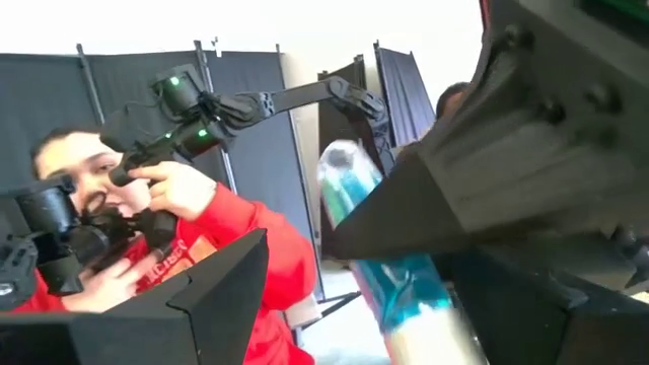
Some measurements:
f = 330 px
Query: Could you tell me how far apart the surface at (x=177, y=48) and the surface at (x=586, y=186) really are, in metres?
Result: 2.13
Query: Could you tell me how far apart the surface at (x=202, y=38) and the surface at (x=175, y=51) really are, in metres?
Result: 0.17
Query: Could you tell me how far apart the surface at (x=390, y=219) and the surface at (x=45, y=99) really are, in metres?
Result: 1.95
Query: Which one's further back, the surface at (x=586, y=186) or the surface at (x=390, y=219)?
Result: surface at (x=390, y=219)
